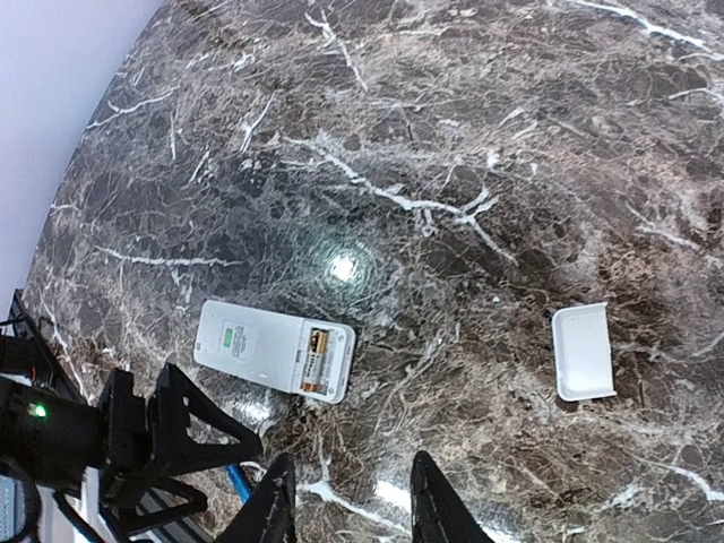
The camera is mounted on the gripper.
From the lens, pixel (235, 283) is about 323 millimetres away.
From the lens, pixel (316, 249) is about 298 millimetres away.
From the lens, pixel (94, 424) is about 170 millimetres away.
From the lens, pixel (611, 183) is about 217 millimetres away.
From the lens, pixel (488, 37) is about 279 millimetres away.
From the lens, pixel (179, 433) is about 172 millimetres away.
